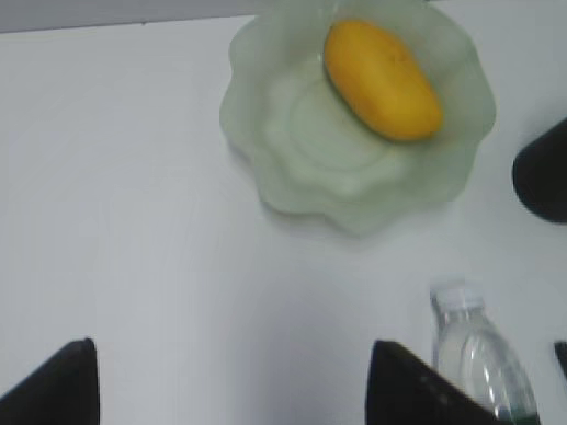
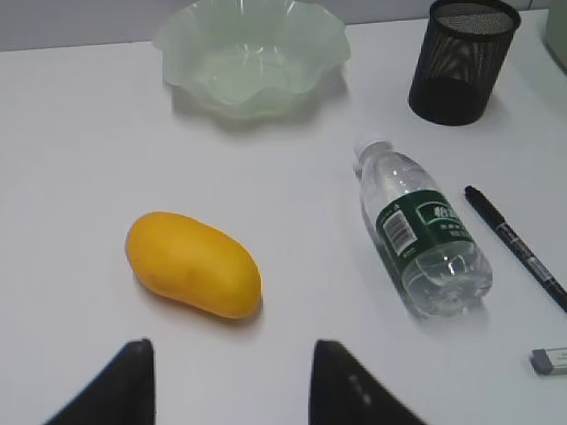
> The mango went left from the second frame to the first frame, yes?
no
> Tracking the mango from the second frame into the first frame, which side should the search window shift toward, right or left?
right
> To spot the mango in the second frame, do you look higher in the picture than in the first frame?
no
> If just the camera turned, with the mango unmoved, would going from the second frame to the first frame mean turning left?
yes
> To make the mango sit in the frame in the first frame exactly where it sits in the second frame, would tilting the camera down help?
no
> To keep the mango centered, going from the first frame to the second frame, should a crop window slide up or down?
down
